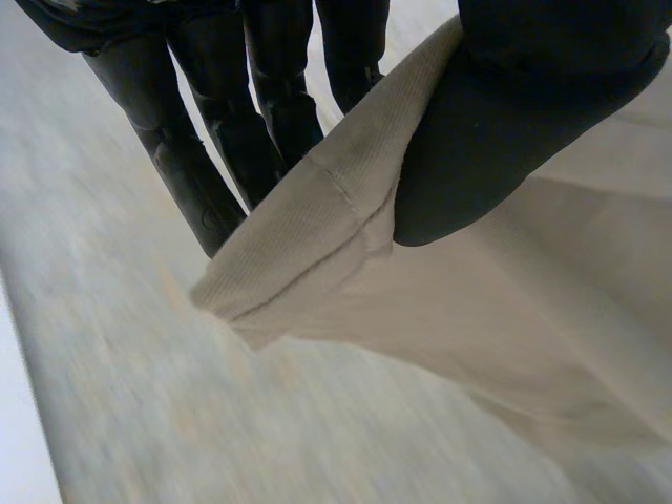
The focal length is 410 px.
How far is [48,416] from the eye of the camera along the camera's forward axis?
55.7 centimetres

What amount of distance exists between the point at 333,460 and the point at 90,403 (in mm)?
342

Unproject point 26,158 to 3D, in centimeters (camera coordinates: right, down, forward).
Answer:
(-44.6, -14.0, 58.7)

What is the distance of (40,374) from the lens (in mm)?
564

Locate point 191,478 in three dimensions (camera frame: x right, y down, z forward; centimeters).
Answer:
(-18.8, 28.8, 52.8)

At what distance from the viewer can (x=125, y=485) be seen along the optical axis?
0.529 metres

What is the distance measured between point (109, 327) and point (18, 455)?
7.31 inches

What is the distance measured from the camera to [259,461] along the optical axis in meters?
0.530

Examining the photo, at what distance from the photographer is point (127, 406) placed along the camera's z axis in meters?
0.562

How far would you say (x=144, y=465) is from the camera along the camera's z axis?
1.758 ft

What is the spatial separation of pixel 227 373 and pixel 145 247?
212mm

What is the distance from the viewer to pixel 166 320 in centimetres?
59.1

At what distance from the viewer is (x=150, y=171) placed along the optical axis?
59.0 cm

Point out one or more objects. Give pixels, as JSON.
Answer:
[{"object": "shorts", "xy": [420, 315]}]

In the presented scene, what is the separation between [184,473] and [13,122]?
1.806ft
